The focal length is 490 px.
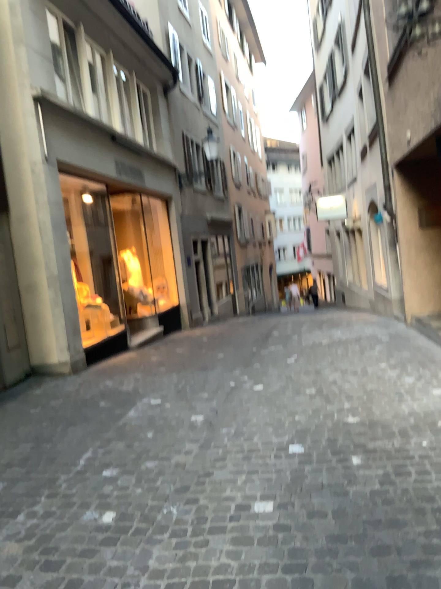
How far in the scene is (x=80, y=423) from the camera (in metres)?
4.16

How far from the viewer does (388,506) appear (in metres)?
2.38

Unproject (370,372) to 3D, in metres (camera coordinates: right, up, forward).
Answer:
(1.46, -0.82, 4.79)

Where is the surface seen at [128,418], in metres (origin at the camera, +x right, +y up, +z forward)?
(-0.78, -1.11, 4.20)

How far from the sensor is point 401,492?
2492 millimetres

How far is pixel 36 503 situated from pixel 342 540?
1724mm

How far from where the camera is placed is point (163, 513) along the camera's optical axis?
8.61 feet

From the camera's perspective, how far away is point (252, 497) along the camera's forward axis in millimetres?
2662

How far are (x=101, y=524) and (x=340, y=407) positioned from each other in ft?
6.88

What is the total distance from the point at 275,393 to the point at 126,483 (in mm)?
1919

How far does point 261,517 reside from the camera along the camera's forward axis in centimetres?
244

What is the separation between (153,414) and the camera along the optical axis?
4.29 metres

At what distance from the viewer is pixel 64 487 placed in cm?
300

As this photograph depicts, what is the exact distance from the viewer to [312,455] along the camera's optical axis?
121 inches

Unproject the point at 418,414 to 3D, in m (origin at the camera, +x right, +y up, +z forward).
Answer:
(1.43, -0.91, 3.55)
